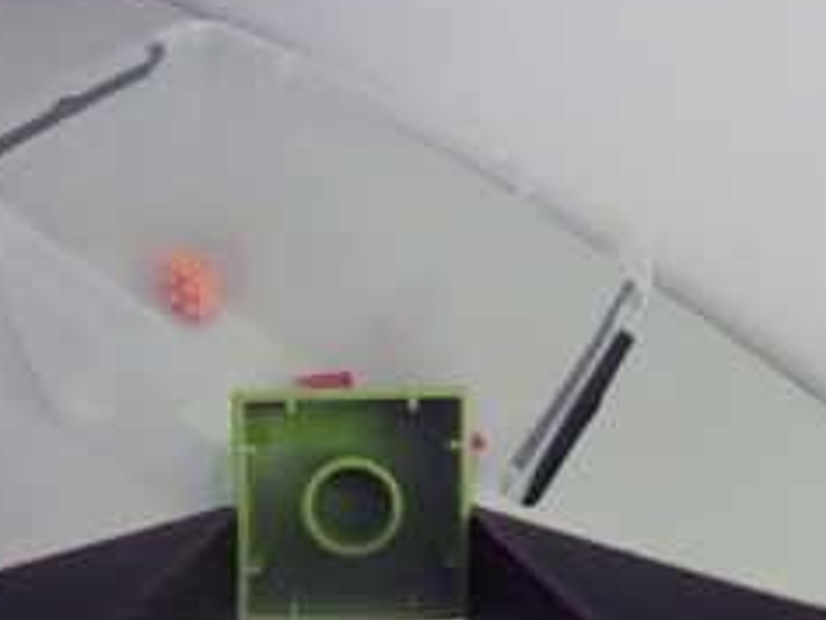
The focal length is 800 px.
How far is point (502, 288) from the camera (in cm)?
39.5
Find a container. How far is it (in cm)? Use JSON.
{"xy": [414, 271], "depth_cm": 42.2}
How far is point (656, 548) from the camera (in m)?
0.43
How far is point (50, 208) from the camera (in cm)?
38.9
